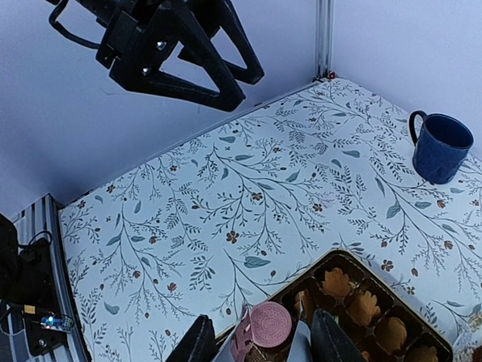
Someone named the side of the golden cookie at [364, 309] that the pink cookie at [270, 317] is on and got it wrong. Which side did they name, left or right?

right

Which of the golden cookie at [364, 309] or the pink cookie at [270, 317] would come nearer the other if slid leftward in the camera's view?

the golden cookie

